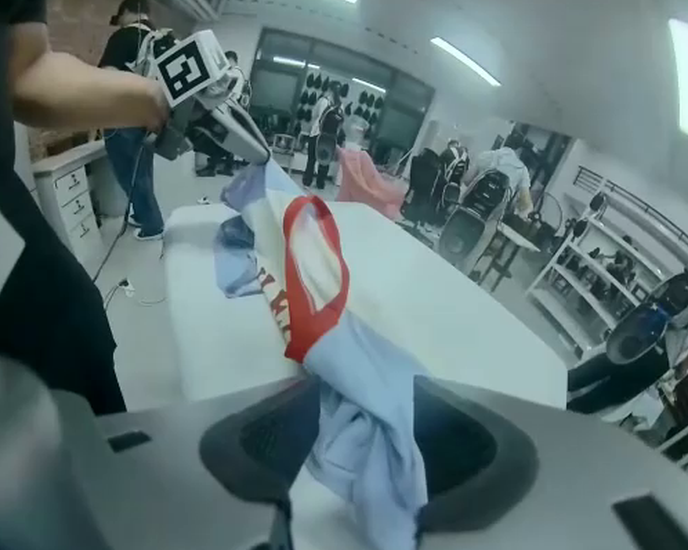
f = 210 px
Out of the spot at (502, 371) and the spot at (194, 249), the one further from the camera is the spot at (194, 249).
The estimated depth of the spot at (419, 109) from the camera is 3.4 m.
The Euclidean distance from the spot at (419, 109) to the spot at (333, 94) measures 1.7 m.
